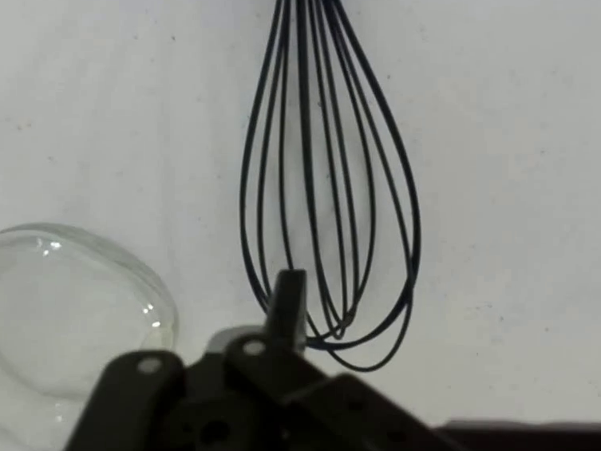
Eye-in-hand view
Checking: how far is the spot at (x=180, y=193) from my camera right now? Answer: 23.4 centimeters
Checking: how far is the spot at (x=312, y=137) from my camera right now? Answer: 22.5 centimeters
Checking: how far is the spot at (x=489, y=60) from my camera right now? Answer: 21.6 centimeters
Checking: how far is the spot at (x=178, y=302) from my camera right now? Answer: 24.5 centimeters
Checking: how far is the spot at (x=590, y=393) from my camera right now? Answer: 24.8 centimeters
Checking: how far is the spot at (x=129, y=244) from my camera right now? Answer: 24.0 centimeters
